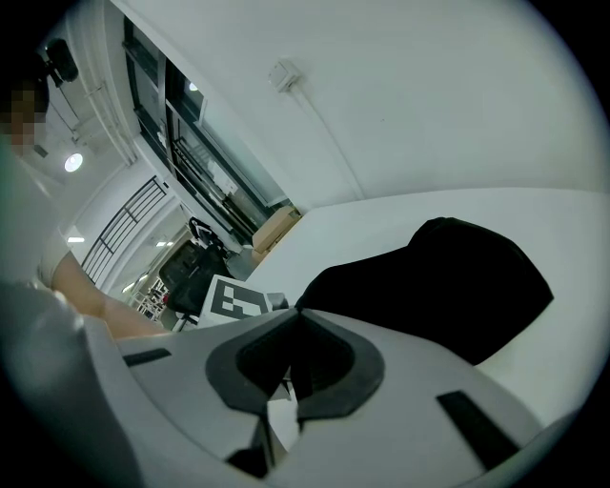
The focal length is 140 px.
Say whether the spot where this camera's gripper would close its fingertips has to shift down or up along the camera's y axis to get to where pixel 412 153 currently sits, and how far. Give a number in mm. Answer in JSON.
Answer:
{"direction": "up", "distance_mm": 294}

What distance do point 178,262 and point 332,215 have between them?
1038mm

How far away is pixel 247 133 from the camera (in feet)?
1.834

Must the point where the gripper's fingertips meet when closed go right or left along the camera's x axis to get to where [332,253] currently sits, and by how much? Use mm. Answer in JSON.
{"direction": "right", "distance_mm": 91}

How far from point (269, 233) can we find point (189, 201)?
11.934 feet

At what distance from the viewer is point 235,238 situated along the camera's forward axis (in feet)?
11.416

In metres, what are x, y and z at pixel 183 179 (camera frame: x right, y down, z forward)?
(-2.777, -1.421, 2.689)

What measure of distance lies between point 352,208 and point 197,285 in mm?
997

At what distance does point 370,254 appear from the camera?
301 mm

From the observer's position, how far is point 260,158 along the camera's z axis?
64.7 centimetres

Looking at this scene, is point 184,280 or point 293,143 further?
point 184,280

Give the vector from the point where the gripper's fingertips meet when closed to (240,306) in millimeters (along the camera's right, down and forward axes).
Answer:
(-46, 5, 7)

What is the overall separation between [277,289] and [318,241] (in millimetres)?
200

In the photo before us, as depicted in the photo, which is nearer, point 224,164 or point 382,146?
point 382,146

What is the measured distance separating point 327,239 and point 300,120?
0.426 m

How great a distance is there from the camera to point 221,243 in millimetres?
3674

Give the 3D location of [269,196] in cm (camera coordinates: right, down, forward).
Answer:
(-35.5, -47.7, 153.8)

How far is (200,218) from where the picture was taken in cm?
323.8

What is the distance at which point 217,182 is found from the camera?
1.858 meters

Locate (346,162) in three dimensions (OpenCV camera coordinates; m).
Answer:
(0.158, -0.271, 0.456)

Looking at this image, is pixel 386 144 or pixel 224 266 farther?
pixel 224 266

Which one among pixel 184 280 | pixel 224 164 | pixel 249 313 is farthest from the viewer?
pixel 224 164

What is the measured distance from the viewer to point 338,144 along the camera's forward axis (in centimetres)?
42.2

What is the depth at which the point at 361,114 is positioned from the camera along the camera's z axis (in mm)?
312

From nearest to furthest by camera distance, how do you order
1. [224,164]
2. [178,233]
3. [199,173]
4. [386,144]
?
1. [386,144]
2. [224,164]
3. [199,173]
4. [178,233]

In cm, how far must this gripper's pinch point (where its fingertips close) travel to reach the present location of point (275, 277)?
38.4

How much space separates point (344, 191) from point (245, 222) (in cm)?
203.9
